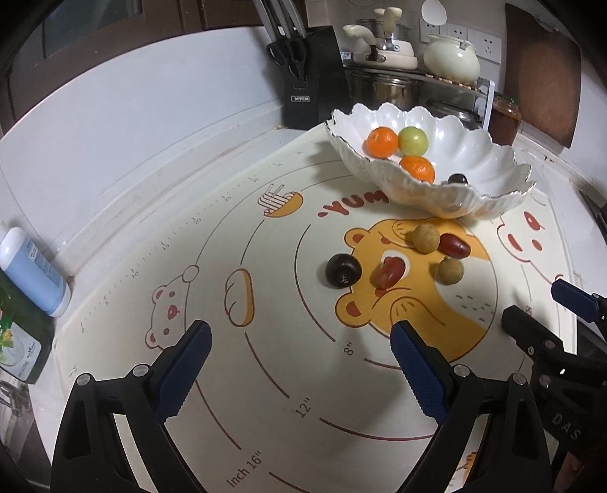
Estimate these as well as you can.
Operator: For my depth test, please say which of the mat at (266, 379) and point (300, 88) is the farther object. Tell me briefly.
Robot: For the mat at (266, 379) versus point (300, 88), the deeper object is point (300, 88).
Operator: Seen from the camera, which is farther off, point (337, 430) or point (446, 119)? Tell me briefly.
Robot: Measured from the camera, the farther of point (337, 430) and point (446, 119) is point (446, 119).
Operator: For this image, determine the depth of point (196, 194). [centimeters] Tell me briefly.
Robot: From where the picture was taken, point (196, 194) is about 30.2 centimeters away.
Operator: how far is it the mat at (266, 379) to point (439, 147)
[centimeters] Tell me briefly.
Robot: Measured point to point, the mat at (266, 379) and point (439, 147) are 41.2 centimeters apart.
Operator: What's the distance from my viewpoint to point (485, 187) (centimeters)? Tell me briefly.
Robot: The range from the camera to point (485, 187) is 24.1 centimeters.
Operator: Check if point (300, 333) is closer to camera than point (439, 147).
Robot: yep
